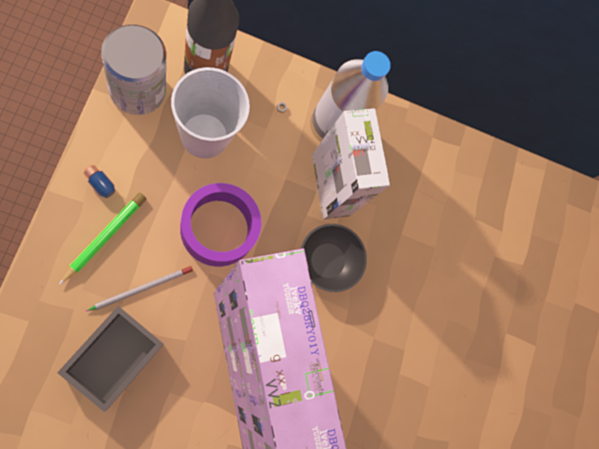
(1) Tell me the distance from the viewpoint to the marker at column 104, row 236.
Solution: Approximately 78.9 centimeters.
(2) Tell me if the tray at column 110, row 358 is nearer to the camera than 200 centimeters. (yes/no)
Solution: Yes.
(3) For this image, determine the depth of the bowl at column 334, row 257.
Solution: Approximately 85.4 centimeters.
